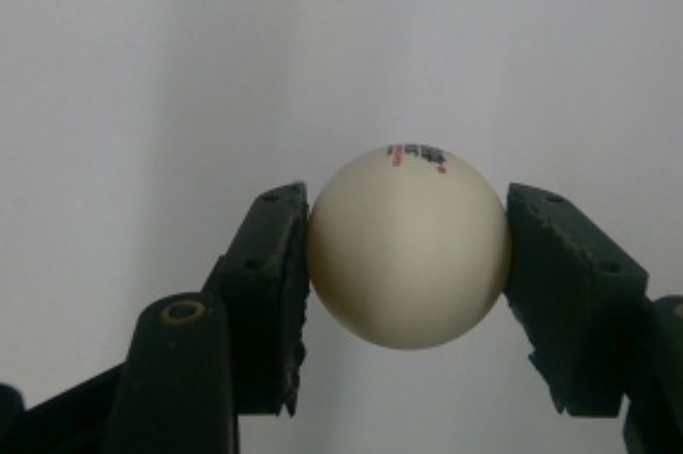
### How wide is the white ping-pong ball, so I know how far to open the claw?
around 3.3 cm

